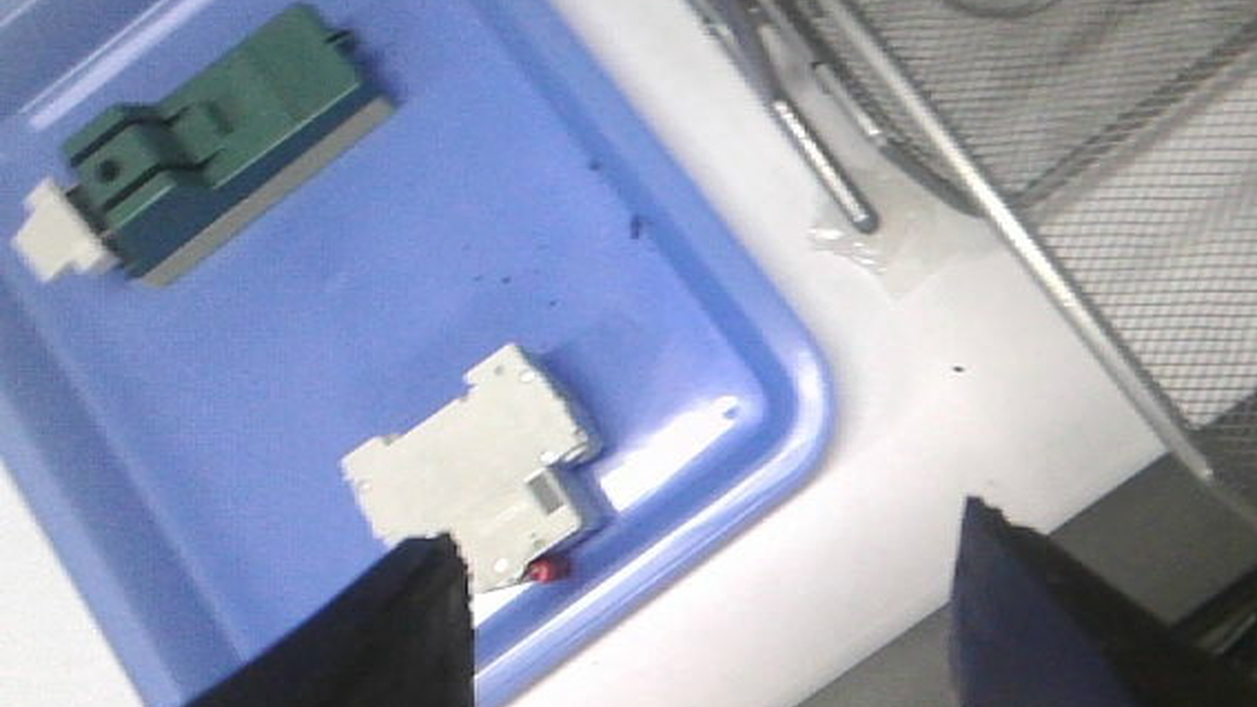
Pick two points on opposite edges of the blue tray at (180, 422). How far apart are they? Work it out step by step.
Real span ≈ 25.4 cm
Opposite edges: (41, 515), (604, 80)
Apparent span = √((604 - 41)² + (515 - 80)²) = 711 px
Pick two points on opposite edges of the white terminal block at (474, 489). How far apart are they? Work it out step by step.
Real span ≈ 7.3 cm
Opposite edges: (398, 542), (579, 418)
Apparent span = √((579 - 398)² + (542 - 418)²) = 219 px
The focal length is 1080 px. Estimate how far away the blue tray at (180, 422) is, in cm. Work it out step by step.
Distance from the camera = focal length · real span / apparent span = 1080 · 25.4 / 711 = 38.6 cm
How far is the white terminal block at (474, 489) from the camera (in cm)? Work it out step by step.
Distance from the camera = focal length · real span / apparent span = 1080 · 7.3 / 219 = 36.0 cm
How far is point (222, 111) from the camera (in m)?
0.397
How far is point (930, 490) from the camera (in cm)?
38.1
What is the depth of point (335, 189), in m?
0.422
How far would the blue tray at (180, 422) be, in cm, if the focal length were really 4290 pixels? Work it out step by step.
Distance from the camera = focal length · real span / apparent span = 4290 · 25.4 / 711 = 153.3 cm
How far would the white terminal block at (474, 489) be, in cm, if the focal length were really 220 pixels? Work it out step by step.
Distance from the camera = focal length · real span / apparent span = 220 · 7.3 / 219 = 7.3 cm
